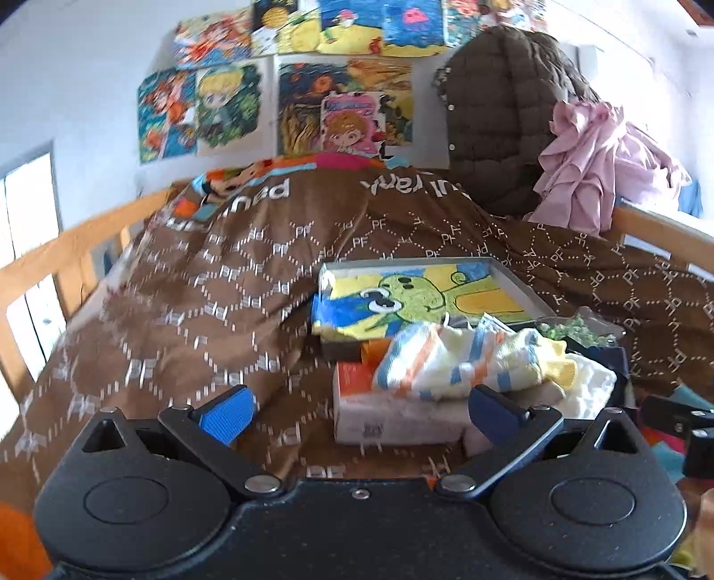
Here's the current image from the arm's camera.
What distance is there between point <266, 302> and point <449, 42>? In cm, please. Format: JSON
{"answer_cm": 132.7}
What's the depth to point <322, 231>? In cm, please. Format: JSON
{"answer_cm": 72.0}
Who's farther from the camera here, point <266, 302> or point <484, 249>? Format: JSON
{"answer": "point <484, 249>"}
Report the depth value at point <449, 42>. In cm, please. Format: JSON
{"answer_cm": 103.6}
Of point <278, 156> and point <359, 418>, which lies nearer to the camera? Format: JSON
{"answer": "point <359, 418>"}
